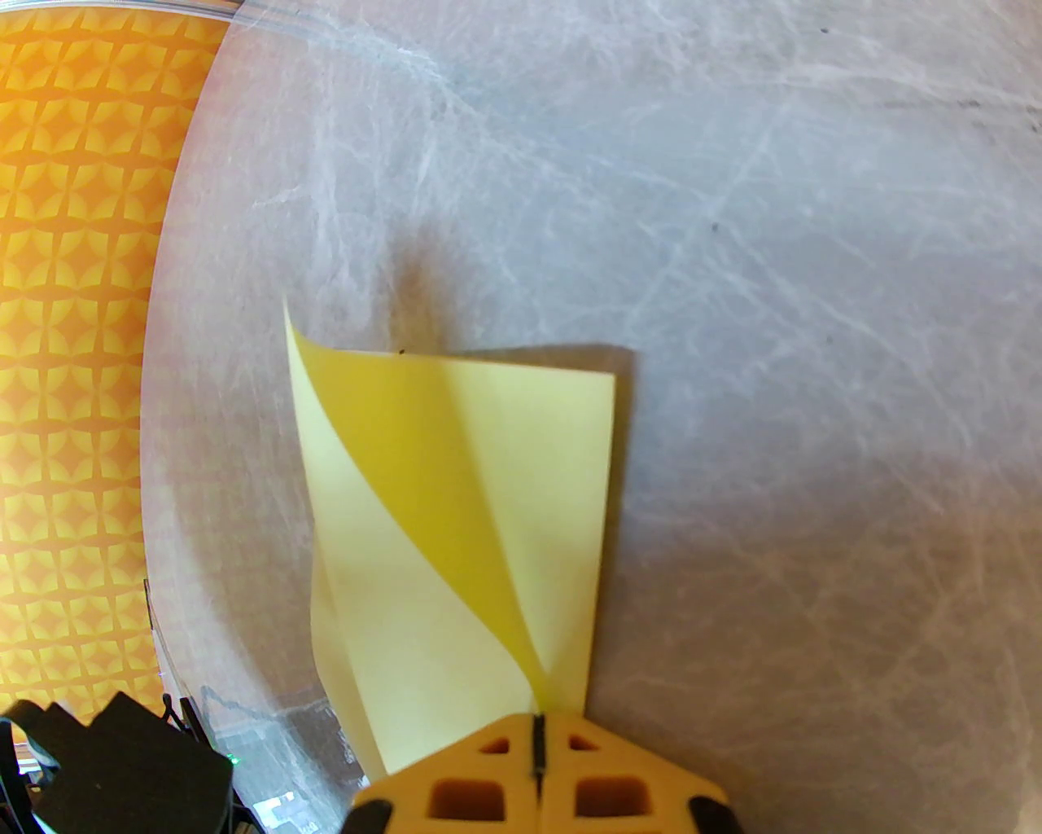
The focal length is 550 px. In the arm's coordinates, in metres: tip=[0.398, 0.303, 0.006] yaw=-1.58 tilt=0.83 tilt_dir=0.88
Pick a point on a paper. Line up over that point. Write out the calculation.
Paper: pixel (457, 479)
Going straight down, the gripper lands at: (553, 713)
Offset right in the picture ≈ -0.014 m
Offset up in the picture ≈ 0.044 m
Picture right, in the arm's axes = (cos(yaw), sin(yaw)) = (cos(-1.58), sin(-1.58)) = (-0.009, -1.000)
Picture up, in the arm's axes = (-sin(yaw), cos(yaw)) = (1.000, -0.009)
Move = offset right × picture right + offset up × picture up = -0.014 × (-0.009, -1.000) + 0.044 × (1.000, -0.009) = (0.044, 0.014) m
New position = tip + move = (0.398, 0.303) + (0.044, 0.014) = (0.442, 0.317) m
Distance to move = √(0.044² + 0.014²) = 0.046 m
Lined up before moving (within 0.02 m)? 0.046 ≥ 0.02, so no
